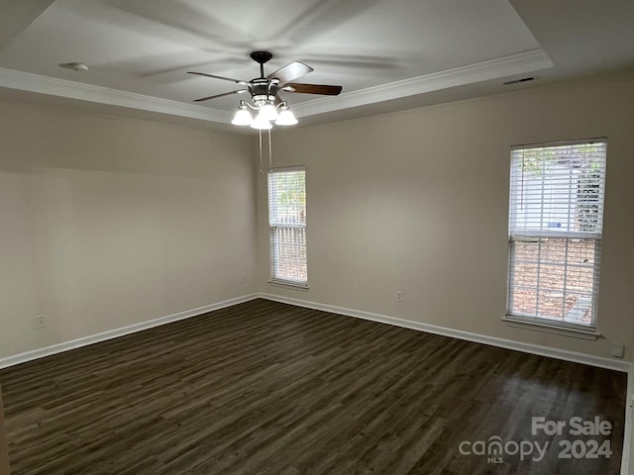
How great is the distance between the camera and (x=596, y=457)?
8.22ft

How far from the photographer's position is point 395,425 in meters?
2.88

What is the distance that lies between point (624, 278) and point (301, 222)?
3913 millimetres

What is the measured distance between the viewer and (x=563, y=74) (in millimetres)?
3490

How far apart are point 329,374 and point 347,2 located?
9.84ft

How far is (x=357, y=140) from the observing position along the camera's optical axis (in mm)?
5219

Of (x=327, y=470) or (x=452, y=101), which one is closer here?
(x=327, y=470)

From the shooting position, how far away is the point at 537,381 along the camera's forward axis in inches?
137

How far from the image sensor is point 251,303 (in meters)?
6.35

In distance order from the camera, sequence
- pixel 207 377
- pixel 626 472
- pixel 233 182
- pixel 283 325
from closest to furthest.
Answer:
1. pixel 626 472
2. pixel 207 377
3. pixel 283 325
4. pixel 233 182

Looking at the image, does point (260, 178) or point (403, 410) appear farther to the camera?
point (260, 178)

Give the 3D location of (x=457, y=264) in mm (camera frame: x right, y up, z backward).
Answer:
(1586, -308, -4527)

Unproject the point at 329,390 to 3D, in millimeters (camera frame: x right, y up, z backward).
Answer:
(106, -1308, -3420)

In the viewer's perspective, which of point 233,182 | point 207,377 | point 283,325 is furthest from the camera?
point 233,182

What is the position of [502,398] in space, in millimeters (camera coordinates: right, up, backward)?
(1493, -1294, -3215)

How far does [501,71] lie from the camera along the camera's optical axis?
351 cm

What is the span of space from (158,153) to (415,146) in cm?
327

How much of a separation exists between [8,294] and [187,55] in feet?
9.94

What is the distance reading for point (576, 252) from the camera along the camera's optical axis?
12.5 ft

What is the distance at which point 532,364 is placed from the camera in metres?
3.82

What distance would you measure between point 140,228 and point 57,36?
2625mm

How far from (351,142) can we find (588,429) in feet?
12.7

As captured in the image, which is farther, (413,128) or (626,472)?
(413,128)
